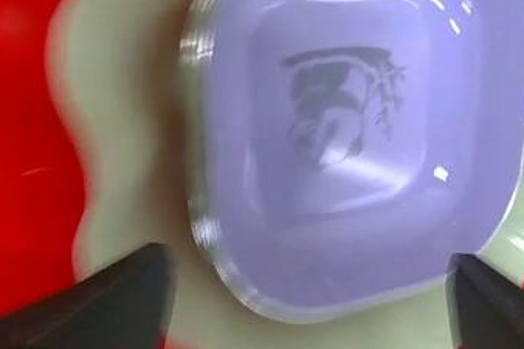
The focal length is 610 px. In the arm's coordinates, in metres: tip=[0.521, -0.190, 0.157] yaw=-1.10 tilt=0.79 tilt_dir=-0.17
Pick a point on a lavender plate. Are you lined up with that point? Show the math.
Lavender plate: pixel (357, 51)
Where the gripper would land if lowered vertically: (209, 194)
Error right in the picture ≈ 0.075 m
Error up in the picture ≈ 0.045 m
Picture right, in the arm's axes = (cos(yaw), sin(yaw)) = (cos(-1.10), sin(-1.10)) = (0.454, -0.891)
Picture up, in the arm's axes = (-sin(yaw), cos(yaw)) = (0.891, 0.454)
Move = error right × picture right + error up × picture up = 0.075 × (0.454, -0.891) + 0.045 × (0.891, 0.454) = (0.074, -0.046) m
Target = tip + move = (0.521, -0.190) + (0.074, -0.046) = (0.595, -0.236) m
Distance to move = √(0.074² + (-0.046)²) = 0.087 m
Lined up (within 0.02 m)? 0.087 ≥ 0.02, so no
